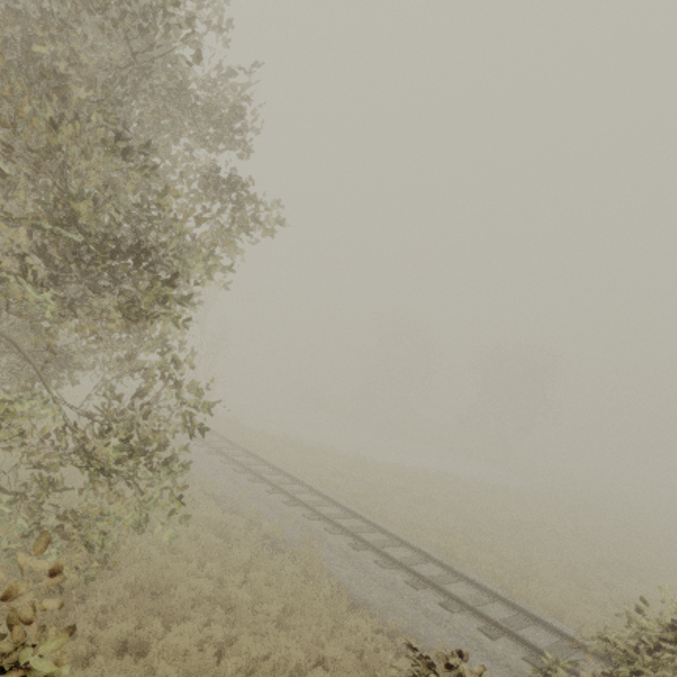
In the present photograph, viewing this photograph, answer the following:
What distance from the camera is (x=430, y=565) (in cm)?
1367

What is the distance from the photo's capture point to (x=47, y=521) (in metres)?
6.98

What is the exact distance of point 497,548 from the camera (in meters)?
17.9

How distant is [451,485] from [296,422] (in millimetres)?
14974

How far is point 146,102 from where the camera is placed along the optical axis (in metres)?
6.73

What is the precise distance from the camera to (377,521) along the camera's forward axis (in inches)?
669

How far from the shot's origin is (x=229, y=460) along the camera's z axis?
725 inches

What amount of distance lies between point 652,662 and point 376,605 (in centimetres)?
594

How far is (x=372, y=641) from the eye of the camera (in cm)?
980

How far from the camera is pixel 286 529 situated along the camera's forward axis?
13.7 m

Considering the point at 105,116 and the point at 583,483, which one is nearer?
the point at 105,116

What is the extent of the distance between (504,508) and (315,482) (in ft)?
34.2

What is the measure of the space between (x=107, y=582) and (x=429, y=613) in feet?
22.7

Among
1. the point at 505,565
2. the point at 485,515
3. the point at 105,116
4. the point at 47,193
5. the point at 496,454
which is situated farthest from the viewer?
the point at 496,454

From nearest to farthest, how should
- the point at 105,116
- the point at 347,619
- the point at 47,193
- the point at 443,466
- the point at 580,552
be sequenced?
the point at 47,193 < the point at 105,116 < the point at 347,619 < the point at 580,552 < the point at 443,466

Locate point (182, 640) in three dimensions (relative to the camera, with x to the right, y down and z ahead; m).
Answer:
(-2.67, 5.15, 7.83)

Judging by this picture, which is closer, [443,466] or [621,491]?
[443,466]

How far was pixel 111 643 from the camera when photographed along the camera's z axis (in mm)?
7183

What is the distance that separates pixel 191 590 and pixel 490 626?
656cm

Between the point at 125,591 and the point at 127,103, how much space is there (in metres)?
8.27
